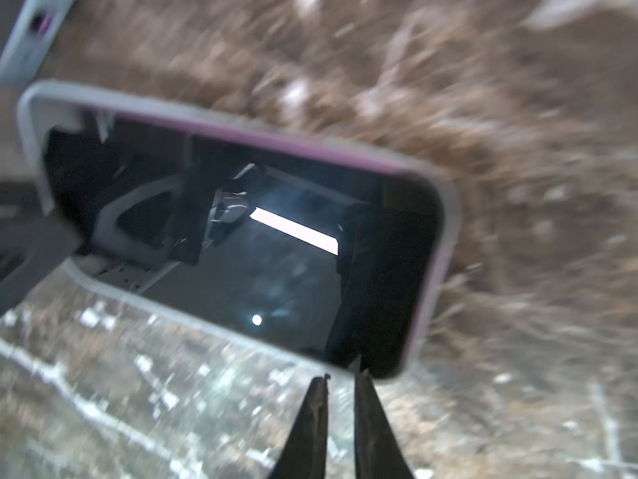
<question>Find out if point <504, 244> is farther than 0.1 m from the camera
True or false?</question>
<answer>False</answer>
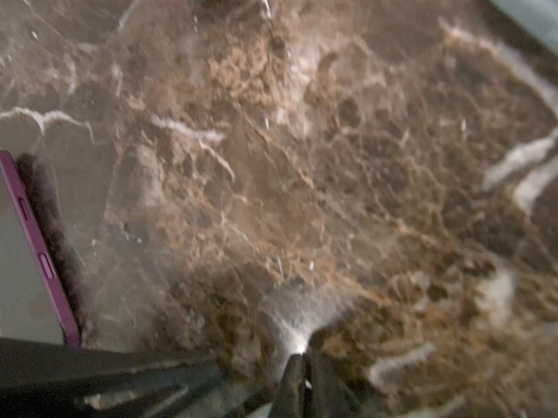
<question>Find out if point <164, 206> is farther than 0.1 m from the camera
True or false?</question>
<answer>True</answer>
